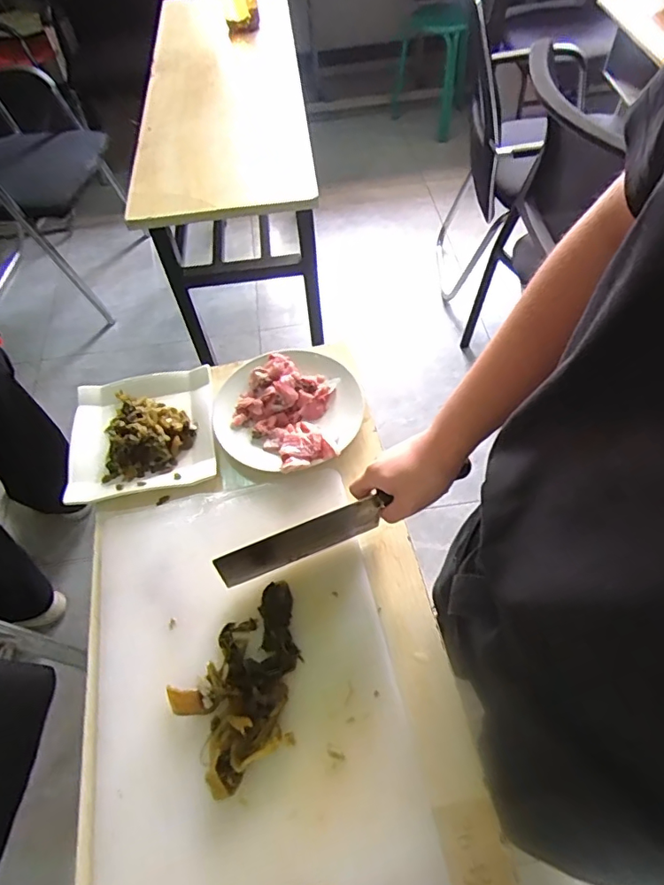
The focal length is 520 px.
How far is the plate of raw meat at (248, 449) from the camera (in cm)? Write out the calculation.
Opposite edges: (212, 410), (365, 410)
Real span ≈ 21.7 cm
Span in pixels = 365 − 212 = 153 px
Distance from the camera = focal length × real span / span in pixels = 520 × 21.7 / 153 = 73.8 cm
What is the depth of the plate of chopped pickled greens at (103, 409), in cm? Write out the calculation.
Opposite edges: (70, 440), (215, 440)
Real span ≈ 20.6 cm
Span in pixels = 215 − 70 = 145 px
Distance from the camera = focal length × real span / span in pixels = 520 × 20.6 / 145 = 73.9 cm
